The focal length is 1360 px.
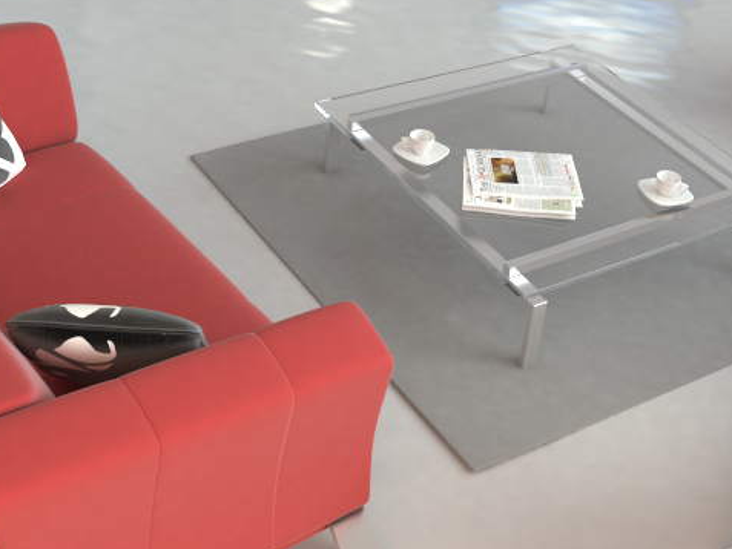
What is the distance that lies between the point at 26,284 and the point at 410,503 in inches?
43.3

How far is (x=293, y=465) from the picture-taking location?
303 cm

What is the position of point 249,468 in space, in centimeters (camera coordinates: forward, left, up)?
(292, 24, -40)

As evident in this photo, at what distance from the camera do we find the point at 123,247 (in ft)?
11.8

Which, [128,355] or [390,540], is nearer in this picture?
[128,355]

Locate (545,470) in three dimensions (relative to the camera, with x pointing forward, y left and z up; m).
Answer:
(3.61, -0.47, -0.52)

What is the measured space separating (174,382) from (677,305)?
6.54 feet

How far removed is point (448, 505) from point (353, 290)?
890 mm

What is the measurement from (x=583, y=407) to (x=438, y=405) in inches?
16.2

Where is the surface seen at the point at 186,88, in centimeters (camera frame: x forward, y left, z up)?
(508, 66, 69)

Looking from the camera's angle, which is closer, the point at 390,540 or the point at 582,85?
the point at 390,540

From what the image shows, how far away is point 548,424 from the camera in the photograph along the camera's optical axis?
3733mm

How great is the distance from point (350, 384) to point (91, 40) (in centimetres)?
284

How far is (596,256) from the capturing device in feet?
12.8

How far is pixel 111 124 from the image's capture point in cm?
483

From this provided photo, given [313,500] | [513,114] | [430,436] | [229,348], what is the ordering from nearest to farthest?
[229,348]
[313,500]
[430,436]
[513,114]

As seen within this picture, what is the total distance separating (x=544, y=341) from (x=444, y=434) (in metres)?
0.52

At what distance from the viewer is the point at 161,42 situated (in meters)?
5.35

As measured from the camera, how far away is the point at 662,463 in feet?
12.0

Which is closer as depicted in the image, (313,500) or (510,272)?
(313,500)

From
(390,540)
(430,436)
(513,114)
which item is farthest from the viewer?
(513,114)

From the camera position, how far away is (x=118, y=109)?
4.92m

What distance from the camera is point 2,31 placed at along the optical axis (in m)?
3.87
